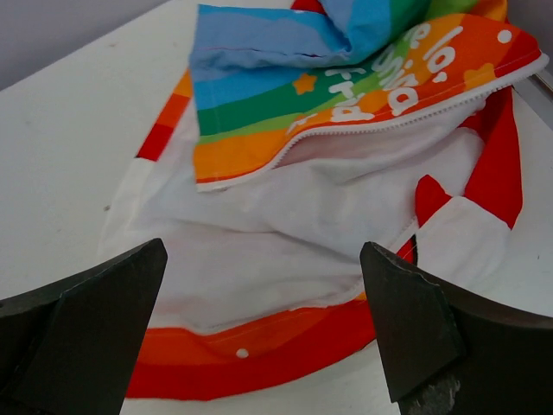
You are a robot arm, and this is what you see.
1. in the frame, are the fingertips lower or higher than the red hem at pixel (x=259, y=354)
higher
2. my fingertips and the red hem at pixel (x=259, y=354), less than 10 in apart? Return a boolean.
true
